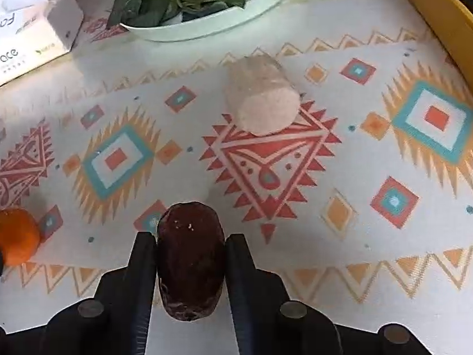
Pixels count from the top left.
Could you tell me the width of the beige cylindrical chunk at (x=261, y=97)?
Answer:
3.4cm
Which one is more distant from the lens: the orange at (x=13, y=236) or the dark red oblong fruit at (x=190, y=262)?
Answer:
the orange
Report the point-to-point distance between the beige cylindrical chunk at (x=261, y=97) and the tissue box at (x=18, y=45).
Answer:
29.0cm
